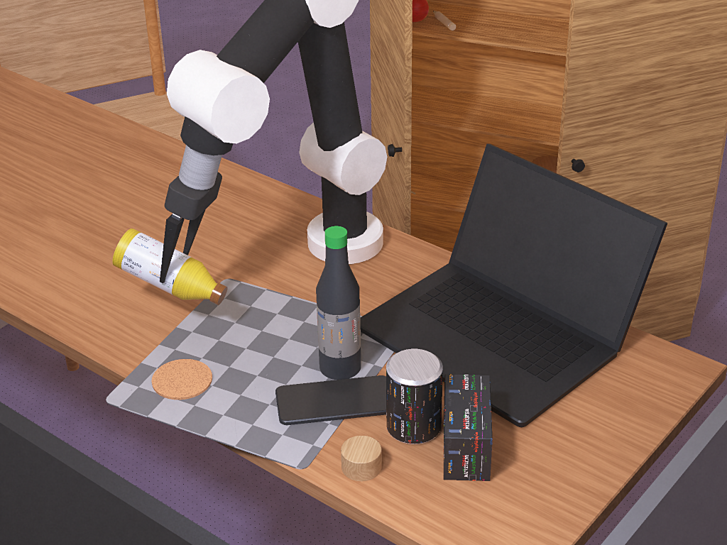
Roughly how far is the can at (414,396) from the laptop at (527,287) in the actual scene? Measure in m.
~0.4 m.
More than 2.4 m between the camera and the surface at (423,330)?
No.
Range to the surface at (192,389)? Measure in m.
~1.8 m.
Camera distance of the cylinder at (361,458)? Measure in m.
~1.6 m.
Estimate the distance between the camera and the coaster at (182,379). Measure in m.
~1.8 m.
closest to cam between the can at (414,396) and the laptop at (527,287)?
The can.
